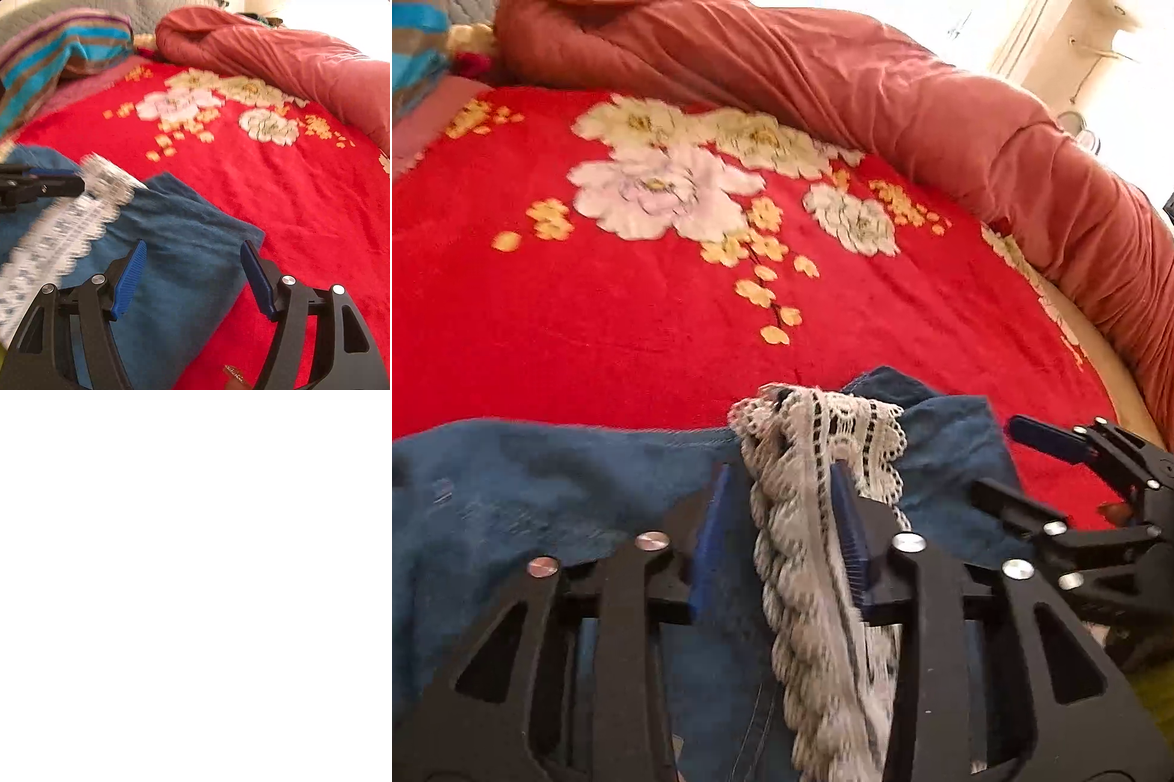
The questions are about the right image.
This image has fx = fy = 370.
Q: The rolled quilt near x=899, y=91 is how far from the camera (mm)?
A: 388 mm.
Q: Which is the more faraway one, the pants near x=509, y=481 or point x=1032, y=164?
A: Point x=1032, y=164.
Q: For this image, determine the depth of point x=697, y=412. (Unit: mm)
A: 163 mm.
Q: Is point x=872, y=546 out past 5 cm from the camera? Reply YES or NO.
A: YES.
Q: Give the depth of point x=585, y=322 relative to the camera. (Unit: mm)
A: 166 mm.
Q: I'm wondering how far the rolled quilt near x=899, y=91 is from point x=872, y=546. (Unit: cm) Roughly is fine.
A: 58 cm.
